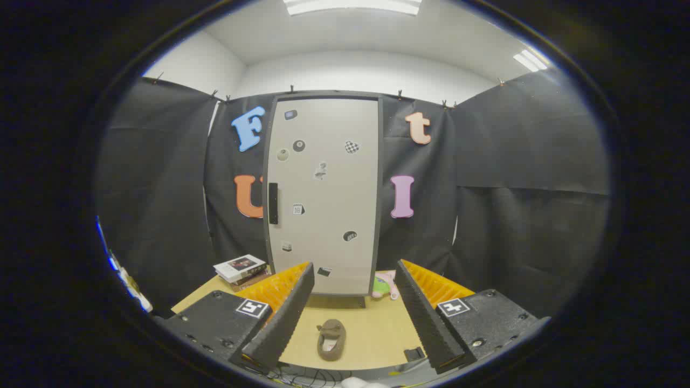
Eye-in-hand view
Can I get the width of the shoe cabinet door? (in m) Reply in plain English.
roughly 0.373 m
